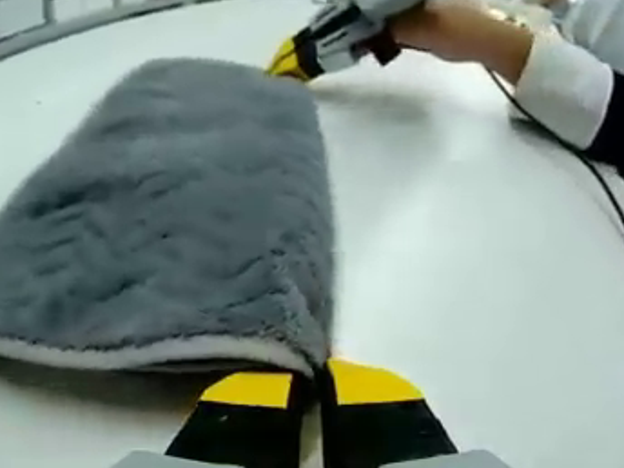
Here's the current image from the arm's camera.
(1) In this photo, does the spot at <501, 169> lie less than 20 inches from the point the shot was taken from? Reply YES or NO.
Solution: YES.
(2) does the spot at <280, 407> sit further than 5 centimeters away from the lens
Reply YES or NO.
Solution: YES.
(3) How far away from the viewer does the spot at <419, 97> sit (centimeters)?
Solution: 36.3 centimeters.
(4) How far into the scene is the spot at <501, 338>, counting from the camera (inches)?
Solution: 5.7 inches.
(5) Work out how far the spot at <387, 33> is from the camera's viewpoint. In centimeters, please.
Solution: 28.9 centimeters.
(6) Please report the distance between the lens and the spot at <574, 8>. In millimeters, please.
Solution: 3156 millimeters.
